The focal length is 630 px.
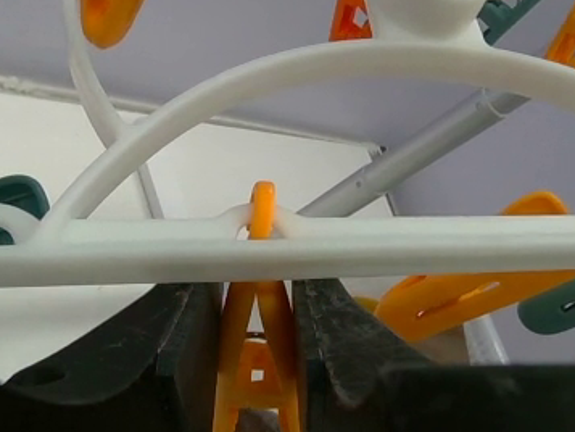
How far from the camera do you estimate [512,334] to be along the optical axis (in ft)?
2.622

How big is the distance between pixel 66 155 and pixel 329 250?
529mm

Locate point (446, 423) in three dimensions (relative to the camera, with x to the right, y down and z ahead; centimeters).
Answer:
(0.8, 1.1, 3.3)

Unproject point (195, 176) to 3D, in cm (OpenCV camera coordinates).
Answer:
(-9.9, -4.3, 68.0)

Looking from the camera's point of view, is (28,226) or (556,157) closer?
(28,226)

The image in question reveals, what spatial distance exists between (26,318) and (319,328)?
1.493 feet

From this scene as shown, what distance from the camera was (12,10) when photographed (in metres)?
0.524

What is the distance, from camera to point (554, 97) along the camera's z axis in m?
0.134

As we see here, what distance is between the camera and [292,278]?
109 mm

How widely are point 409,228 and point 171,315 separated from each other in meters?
0.043

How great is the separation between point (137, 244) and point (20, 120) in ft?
1.728

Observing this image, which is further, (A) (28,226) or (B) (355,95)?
(B) (355,95)

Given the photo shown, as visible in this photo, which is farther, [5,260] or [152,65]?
[152,65]

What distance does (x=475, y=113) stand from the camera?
35.3cm

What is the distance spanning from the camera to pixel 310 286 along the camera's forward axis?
11.1cm

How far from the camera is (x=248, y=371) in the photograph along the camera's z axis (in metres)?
0.121

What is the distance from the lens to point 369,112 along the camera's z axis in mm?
854
